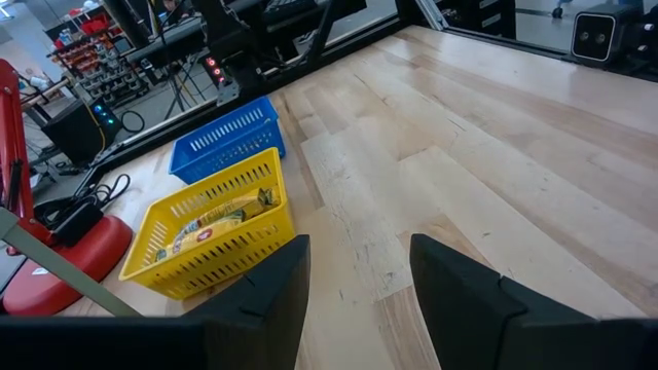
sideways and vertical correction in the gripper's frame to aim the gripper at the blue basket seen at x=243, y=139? Left: 12.2 cm, down: 2.9 cm
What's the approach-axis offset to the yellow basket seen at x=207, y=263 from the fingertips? Roughly 15.0 cm
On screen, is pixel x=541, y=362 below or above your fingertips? Below
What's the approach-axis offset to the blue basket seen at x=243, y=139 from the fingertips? Roughly 31.4 cm
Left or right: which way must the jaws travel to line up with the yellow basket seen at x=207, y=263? Left
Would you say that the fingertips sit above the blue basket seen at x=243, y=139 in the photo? No
